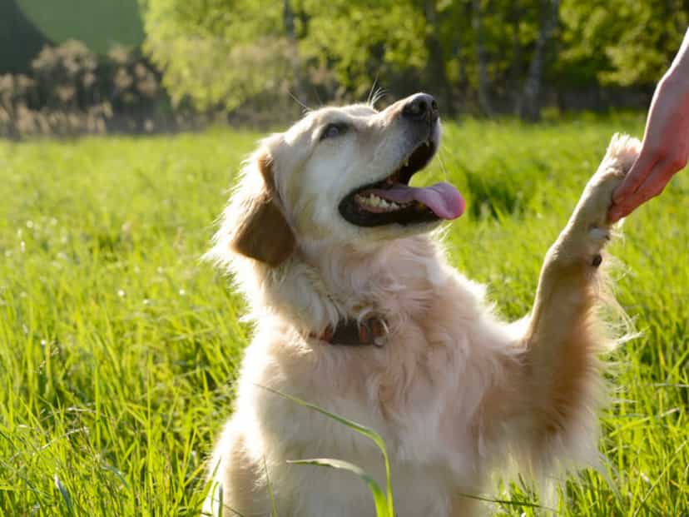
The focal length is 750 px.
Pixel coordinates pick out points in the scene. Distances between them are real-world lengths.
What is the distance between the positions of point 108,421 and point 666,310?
212cm

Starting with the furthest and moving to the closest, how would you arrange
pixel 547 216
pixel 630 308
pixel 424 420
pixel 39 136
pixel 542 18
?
pixel 542 18
pixel 39 136
pixel 547 216
pixel 630 308
pixel 424 420

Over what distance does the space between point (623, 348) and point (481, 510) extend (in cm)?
111

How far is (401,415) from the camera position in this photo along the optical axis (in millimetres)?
2127

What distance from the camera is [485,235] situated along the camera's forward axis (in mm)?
4305

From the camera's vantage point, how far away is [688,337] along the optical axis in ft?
9.09

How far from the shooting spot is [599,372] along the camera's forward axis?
7.13 feet

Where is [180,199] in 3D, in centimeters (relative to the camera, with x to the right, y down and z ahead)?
(-148, -53, 671)

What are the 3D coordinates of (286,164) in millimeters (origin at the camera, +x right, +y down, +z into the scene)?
(-208, -338, 2680)

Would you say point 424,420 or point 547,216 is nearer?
point 424,420

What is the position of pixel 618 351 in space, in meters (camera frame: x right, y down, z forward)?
(0.97, 0.33, 2.65)

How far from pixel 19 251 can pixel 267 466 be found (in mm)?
3042

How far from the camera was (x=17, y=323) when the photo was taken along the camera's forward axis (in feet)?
10.2

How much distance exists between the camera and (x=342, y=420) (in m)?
1.48

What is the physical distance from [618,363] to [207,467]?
1.37 meters

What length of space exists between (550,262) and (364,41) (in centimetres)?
2774

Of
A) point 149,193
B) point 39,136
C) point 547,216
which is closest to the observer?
point 547,216

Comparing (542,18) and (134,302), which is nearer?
(134,302)

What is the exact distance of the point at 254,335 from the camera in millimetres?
2992

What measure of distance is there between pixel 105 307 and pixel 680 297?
2.35m

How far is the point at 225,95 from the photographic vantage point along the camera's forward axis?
32719 mm

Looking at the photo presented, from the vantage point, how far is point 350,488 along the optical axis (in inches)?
81.6

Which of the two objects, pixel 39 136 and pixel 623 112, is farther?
pixel 623 112
